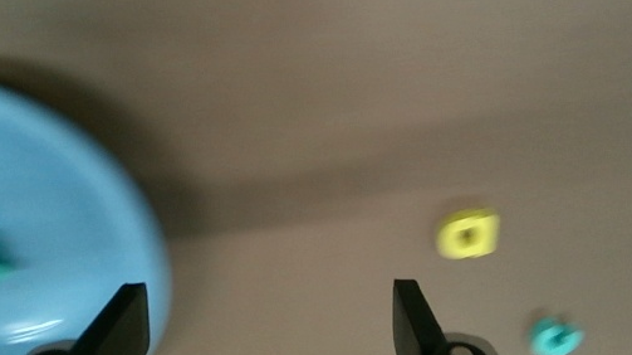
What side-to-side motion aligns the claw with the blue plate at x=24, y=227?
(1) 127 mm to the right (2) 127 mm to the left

2

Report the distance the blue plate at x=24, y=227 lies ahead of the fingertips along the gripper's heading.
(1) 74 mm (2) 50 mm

1

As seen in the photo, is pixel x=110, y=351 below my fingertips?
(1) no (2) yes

2

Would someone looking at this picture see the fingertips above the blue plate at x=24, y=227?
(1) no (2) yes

1

